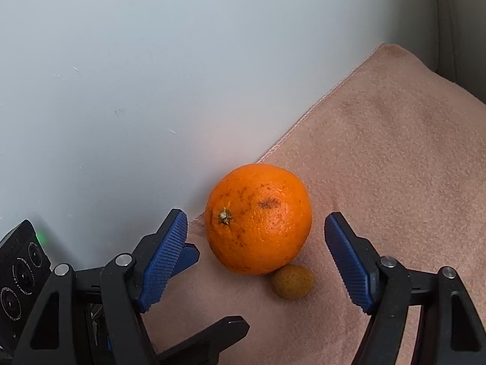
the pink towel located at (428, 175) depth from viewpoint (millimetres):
98
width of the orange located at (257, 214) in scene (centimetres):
5.4
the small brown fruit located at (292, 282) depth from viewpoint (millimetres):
105
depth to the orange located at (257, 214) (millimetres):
103
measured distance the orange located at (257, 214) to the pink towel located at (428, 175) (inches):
3.7
